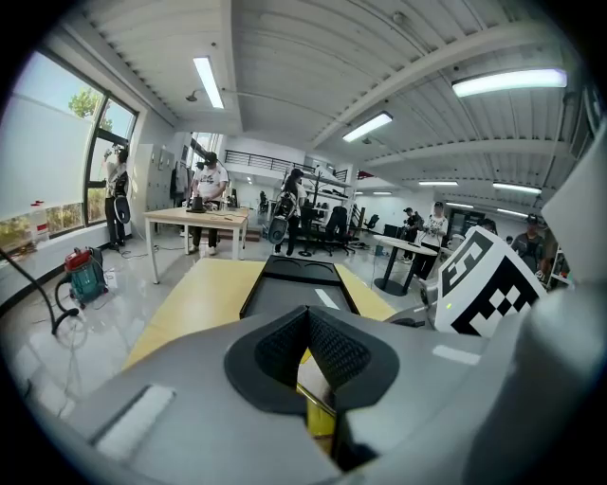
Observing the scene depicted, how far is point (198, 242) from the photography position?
5305mm

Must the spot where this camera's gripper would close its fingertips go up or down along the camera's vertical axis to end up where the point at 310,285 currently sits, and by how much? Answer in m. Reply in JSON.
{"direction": "down", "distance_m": 0.217}

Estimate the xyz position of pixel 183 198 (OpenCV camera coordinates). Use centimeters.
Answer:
(-914.3, -308.9, 833.9)

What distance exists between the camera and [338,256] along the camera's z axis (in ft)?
29.19

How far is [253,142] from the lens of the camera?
39.077 ft

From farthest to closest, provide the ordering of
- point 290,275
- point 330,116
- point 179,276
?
point 330,116
point 179,276
point 290,275

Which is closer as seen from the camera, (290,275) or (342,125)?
(290,275)

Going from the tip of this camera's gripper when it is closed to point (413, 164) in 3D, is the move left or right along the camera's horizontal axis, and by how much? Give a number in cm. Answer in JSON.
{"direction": "right", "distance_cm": 813.3}

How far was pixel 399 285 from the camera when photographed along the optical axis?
6.08 m

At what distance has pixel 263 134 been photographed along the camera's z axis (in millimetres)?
8151

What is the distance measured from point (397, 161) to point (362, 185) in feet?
19.30

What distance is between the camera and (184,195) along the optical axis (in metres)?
8.40

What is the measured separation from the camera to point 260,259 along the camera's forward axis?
6288 mm

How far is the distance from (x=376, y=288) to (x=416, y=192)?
538.95 inches

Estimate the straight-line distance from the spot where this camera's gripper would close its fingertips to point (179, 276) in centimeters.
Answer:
548.1

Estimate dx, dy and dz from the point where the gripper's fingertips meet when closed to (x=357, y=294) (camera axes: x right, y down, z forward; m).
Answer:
(0.409, 0.407, 1.034)

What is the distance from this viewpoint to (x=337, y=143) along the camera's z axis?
29.360 ft

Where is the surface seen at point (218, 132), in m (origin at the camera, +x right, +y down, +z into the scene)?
(-6.058, -7.354, 7.376)

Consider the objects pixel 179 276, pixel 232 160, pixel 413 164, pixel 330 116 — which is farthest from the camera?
pixel 232 160

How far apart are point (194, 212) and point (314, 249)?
669.7cm

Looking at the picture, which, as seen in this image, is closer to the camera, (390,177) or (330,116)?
(330,116)

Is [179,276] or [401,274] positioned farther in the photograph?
[401,274]

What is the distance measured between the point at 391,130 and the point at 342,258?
314.43 inches

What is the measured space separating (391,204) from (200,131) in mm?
18630

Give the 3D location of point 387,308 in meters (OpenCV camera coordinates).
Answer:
(0.622, 0.536, 0.979)

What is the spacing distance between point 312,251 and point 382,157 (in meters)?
9.10

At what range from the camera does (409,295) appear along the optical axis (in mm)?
5302
